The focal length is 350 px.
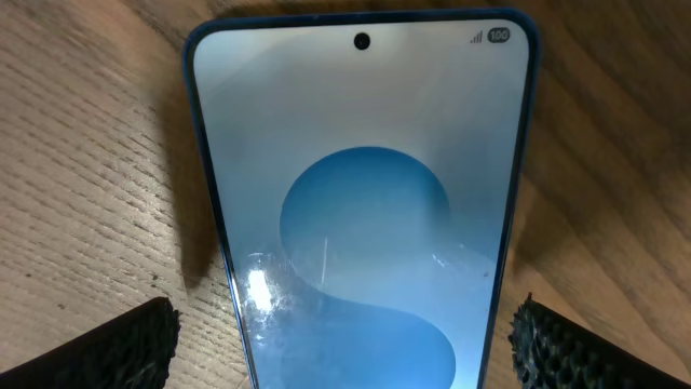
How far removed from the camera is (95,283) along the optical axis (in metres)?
0.10

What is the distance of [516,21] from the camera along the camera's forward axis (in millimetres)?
75

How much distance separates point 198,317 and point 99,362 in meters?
0.04

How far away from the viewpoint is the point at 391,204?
0.09 metres

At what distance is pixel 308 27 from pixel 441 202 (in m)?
0.05

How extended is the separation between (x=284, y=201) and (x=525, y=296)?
0.279ft

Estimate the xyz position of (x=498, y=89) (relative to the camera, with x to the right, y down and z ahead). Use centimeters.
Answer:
(3.5, -2.4, 8.0)

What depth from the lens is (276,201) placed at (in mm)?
88

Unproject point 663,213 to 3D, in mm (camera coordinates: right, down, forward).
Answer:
(95, 6, 105)

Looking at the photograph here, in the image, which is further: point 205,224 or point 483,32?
point 205,224

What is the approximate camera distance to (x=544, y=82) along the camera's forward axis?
3.45 inches

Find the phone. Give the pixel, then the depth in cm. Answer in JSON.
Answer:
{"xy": [362, 195], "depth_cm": 8.9}

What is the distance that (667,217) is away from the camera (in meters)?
0.11

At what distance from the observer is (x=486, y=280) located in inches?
3.97

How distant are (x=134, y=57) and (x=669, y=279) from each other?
0.562ft

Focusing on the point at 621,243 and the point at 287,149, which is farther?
the point at 621,243

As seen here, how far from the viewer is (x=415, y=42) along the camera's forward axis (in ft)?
0.25

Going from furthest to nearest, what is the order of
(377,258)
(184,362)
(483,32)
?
(184,362) > (377,258) > (483,32)
